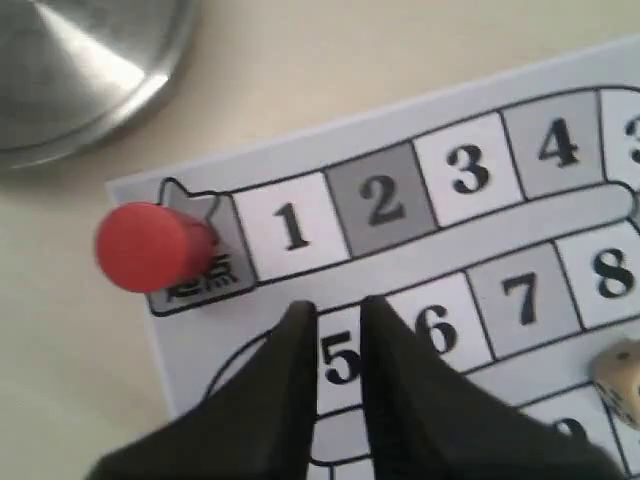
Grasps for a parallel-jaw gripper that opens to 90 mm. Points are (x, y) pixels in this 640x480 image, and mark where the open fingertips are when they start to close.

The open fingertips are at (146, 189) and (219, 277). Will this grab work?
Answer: Yes

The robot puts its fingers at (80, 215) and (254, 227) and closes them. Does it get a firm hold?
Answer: Yes

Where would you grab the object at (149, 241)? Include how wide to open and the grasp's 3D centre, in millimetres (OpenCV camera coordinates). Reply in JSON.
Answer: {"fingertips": [[164, 311], [166, 182]], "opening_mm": 56, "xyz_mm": [-66, 11, 213]}

